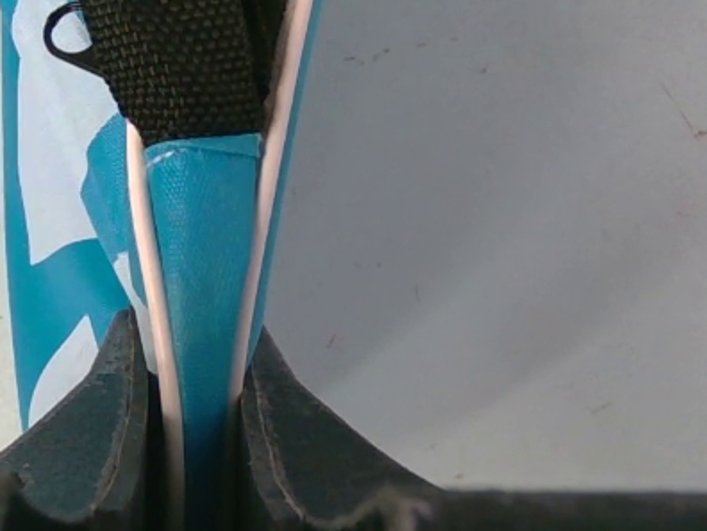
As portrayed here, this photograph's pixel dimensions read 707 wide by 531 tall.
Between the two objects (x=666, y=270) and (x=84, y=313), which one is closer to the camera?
(x=84, y=313)

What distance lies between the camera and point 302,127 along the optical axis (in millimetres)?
327

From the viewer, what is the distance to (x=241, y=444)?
9.2cm

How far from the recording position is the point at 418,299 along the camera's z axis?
333mm

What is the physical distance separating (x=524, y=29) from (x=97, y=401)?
0.986 ft

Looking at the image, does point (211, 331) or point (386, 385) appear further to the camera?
point (386, 385)

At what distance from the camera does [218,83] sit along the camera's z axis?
9.6 centimetres

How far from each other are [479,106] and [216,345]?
0.266 m

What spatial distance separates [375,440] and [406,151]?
0.122m

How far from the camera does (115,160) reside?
10.7 cm

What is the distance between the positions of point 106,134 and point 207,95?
2.2 cm

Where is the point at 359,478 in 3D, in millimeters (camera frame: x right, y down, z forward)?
(0, 21, 78)

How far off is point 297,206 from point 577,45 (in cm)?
14.2

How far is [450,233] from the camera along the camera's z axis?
0.338 metres

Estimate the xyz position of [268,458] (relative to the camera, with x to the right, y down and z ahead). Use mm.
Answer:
(-9, 21, 82)

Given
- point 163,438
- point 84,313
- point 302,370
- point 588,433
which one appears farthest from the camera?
point 588,433

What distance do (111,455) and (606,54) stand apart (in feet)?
1.073

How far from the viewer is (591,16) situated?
1.171 feet

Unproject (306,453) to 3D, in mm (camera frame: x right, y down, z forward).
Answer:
(-5, 20, 85)

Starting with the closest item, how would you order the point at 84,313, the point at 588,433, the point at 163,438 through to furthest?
the point at 163,438
the point at 84,313
the point at 588,433

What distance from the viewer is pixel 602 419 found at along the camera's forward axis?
0.347 metres

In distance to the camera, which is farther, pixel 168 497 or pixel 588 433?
pixel 588 433

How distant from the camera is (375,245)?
33.1 centimetres
